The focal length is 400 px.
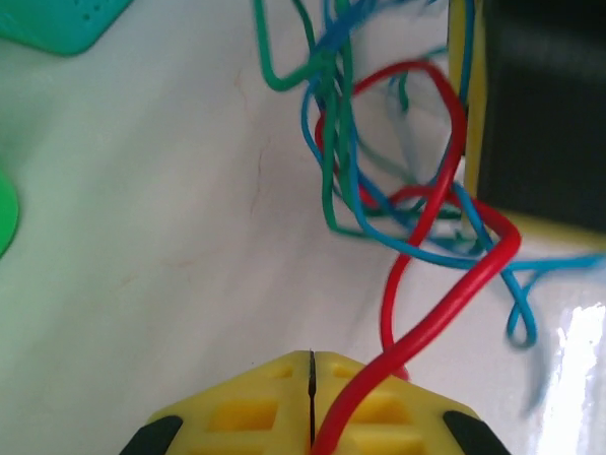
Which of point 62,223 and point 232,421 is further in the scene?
point 62,223

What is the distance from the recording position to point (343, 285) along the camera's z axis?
0.167 metres

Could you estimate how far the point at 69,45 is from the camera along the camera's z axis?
0.751 ft

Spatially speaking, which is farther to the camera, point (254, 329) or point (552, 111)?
point (254, 329)

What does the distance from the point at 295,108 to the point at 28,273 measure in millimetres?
150

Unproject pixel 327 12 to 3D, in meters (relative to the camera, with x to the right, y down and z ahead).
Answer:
(0.014, -0.128, 0.235)

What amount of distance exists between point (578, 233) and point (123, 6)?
0.276 meters

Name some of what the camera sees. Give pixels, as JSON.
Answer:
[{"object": "red cable", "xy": [454, 290]}, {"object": "cables", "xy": [337, 153]}]

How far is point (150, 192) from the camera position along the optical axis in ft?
0.638

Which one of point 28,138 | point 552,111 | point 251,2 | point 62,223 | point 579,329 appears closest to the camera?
point 552,111

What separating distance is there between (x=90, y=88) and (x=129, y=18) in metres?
0.059

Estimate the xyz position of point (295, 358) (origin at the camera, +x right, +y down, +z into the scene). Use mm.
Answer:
(-2, 28, 87)

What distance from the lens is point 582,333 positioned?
151mm

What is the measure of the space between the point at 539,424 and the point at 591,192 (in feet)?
0.360

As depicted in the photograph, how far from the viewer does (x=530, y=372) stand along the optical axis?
0.147 m

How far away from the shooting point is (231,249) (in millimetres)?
178

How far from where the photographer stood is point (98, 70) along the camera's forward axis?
0.233m

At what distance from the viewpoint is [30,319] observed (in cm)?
17.2
